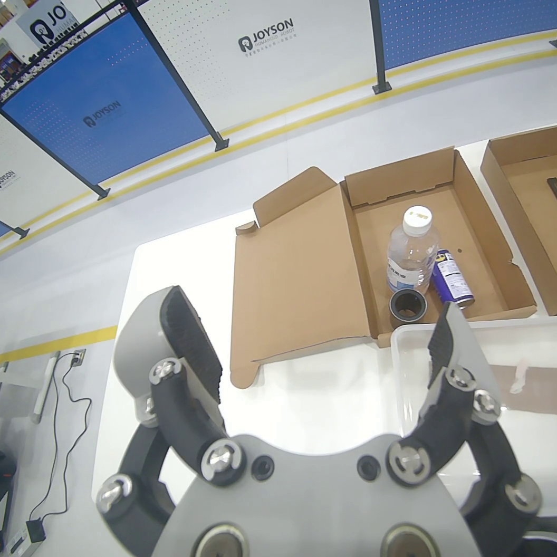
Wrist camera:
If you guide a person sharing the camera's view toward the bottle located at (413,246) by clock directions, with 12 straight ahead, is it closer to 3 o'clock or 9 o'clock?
3 o'clock.
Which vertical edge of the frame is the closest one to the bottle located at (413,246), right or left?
Right.
